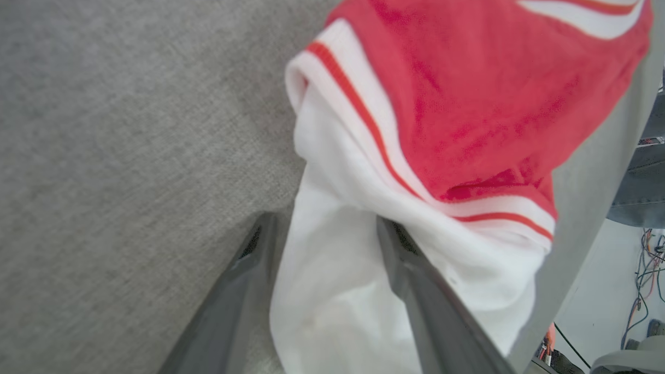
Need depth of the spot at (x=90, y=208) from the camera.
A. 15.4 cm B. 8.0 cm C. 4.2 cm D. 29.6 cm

B

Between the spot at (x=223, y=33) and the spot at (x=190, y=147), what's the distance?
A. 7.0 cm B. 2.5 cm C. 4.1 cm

C

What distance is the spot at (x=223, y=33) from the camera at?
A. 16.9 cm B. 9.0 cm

B

